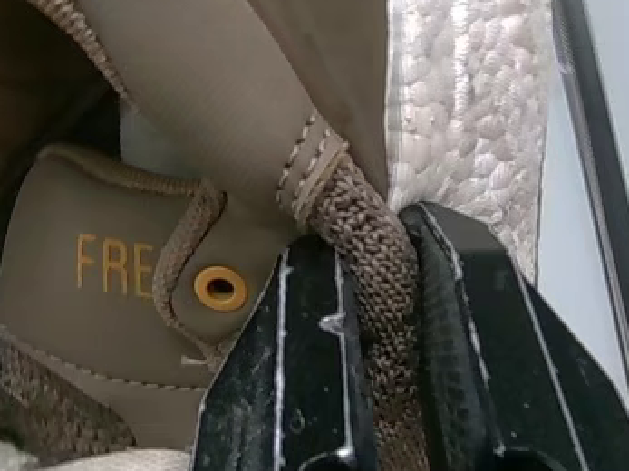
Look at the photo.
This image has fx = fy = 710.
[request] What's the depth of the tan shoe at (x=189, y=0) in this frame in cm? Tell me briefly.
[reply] Depth: 8.1 cm.
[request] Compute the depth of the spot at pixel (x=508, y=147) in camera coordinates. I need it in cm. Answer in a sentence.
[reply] The depth is 10.9 cm.
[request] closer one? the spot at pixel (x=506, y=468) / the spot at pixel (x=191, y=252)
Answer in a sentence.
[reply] It's the spot at pixel (x=506, y=468).
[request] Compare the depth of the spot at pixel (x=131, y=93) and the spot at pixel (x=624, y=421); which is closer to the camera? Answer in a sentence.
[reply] The spot at pixel (x=624, y=421) is in front.
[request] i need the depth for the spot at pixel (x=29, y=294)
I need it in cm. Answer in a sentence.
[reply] It's about 11.9 cm away.
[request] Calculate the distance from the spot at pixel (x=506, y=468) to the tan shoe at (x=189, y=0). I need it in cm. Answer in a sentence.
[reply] The distance is about 6.0 cm.
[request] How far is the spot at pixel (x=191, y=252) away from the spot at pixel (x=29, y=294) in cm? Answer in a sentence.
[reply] That's roughly 3.5 cm.
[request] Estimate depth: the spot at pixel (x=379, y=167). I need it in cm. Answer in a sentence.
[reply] It's roughly 9.0 cm from the lens.
